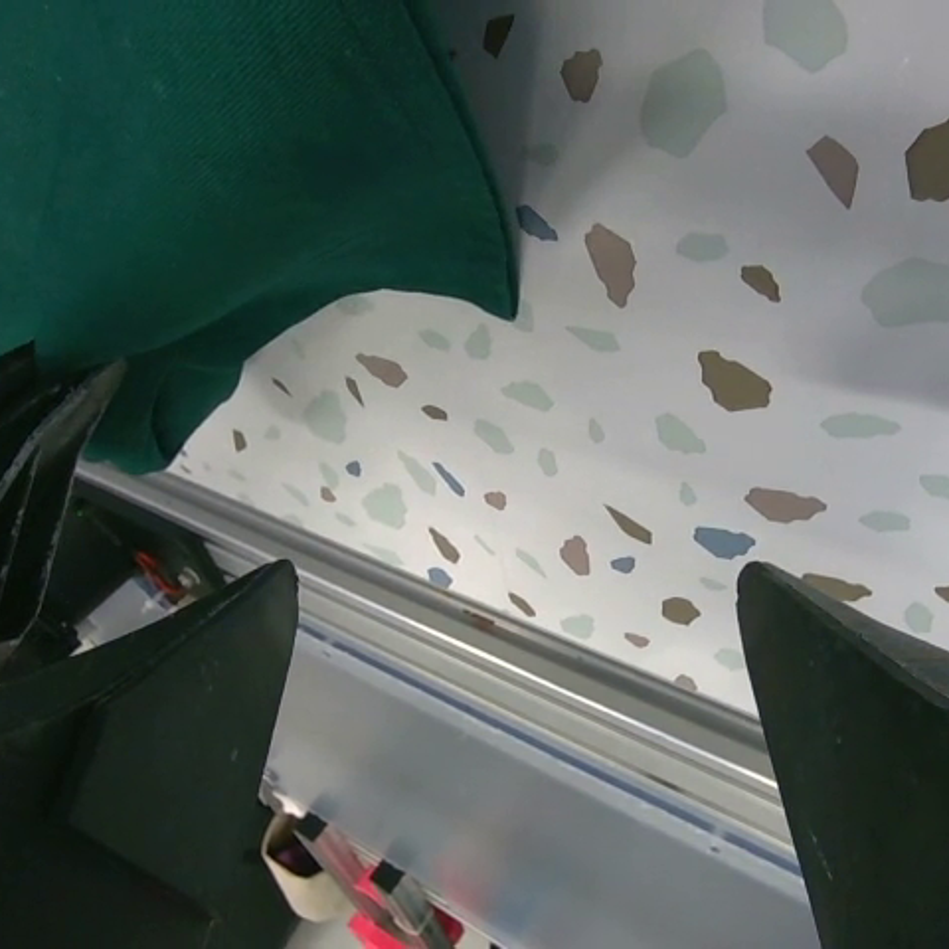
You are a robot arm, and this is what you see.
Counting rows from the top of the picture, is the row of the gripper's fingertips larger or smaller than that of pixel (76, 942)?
Smaller

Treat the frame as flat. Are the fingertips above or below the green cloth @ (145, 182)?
Below

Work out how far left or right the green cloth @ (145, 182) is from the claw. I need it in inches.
Left by 2.9 inches

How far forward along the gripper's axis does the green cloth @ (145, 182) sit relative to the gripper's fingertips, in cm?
6.2 centimeters

